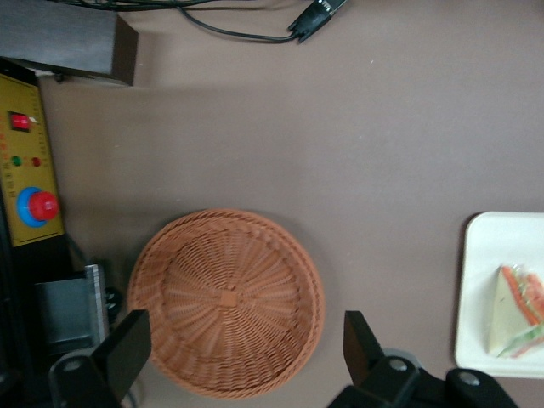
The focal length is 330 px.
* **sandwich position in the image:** (518, 314)
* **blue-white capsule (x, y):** Not in the image.
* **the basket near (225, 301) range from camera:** 52 cm.
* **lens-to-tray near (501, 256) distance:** 51 cm.
